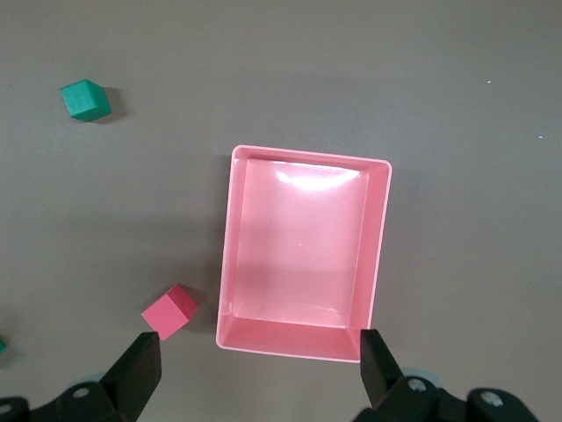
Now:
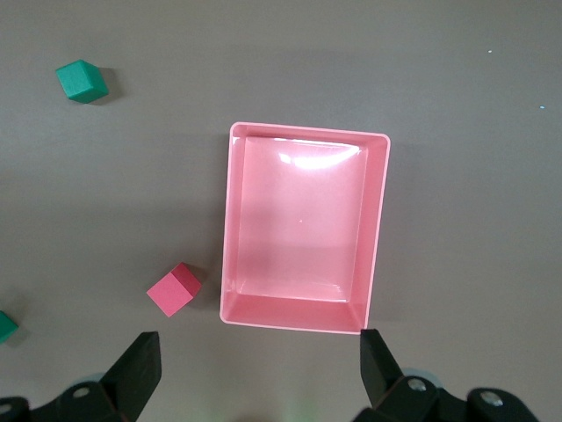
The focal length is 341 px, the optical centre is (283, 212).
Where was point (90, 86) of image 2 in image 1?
[94, 105]
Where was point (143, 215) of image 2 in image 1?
[141, 235]
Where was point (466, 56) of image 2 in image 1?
[466, 86]
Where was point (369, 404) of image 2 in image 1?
on the gripper
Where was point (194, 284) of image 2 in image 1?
[190, 306]
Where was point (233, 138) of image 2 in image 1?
[234, 160]
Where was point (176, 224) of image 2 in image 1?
[174, 245]
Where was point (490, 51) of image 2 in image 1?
[489, 81]
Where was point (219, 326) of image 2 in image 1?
[215, 351]
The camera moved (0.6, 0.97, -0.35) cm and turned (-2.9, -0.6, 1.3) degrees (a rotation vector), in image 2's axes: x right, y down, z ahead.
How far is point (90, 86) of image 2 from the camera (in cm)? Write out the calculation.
Same point in image 1: (94, 105)
Lens distortion: small
Corrected for the turn = (94, 105) rotated by (2.9, 0.6, -1.3) degrees = (93, 91)
Parallax in y = 91 − 86 = 5 px, too small to triangulate
Depth by eye ≈ 54.9 cm
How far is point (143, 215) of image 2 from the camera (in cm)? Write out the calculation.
Same point in image 1: (141, 235)
Lens distortion: small
Corrected for the turn = (141, 235) rotated by (2.9, 0.6, -1.3) degrees = (146, 221)
Parallax in y = 221 − 215 = 6 px, too small to triangulate
Depth by eye ≈ 62.9 cm
